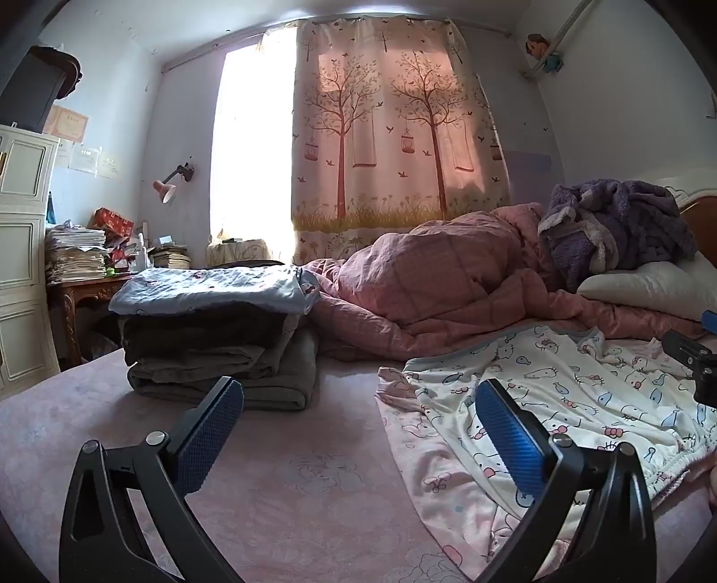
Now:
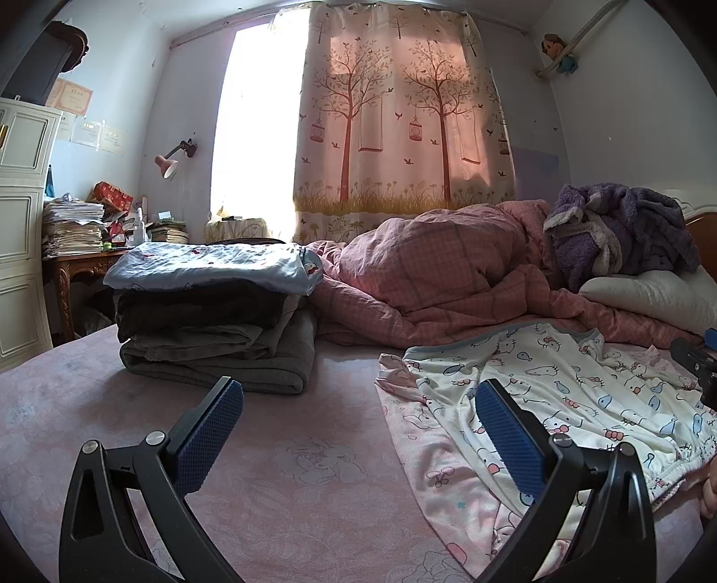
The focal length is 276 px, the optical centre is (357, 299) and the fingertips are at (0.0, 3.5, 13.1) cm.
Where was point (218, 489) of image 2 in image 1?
[224, 500]
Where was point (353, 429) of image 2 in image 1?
[354, 441]
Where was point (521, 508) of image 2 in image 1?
[518, 510]
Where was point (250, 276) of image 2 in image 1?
[250, 298]
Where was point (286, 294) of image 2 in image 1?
[285, 314]
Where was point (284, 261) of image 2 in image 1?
[281, 282]
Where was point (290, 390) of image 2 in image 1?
[293, 406]
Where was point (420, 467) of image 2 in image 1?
[417, 474]
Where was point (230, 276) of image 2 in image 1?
[230, 300]
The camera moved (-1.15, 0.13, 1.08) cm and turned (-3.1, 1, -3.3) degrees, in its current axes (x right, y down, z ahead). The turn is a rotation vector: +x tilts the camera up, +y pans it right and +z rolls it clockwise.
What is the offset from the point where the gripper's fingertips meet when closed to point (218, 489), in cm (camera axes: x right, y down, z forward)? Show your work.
Match in image 1: (224, 500)
Lens distortion: too large to triangulate
Estimated depth ≈ 14.8 cm
Right of the camera ≈ -10.3 cm
Down from the camera ≈ 14.0 cm
Offset = (right, down, depth) - fingertips = (-10.3, 14.0, 14.8) - (0.0, 3.5, 13.1) = (-10.3, 10.5, 1.7) cm
Between the fingers? no
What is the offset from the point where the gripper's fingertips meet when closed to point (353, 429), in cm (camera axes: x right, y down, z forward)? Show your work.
Match in image 1: (354, 441)
Lens distortion: too large to triangulate
Estimated depth ≈ 24.5 cm
Right of the camera ≈ -0.4 cm
Down from the camera ≈ 12.6 cm
Offset = (right, down, depth) - fingertips = (-0.4, 12.6, 24.5) - (0.0, 3.5, 13.1) = (-0.4, 9.1, 11.4) cm
Between the fingers? no
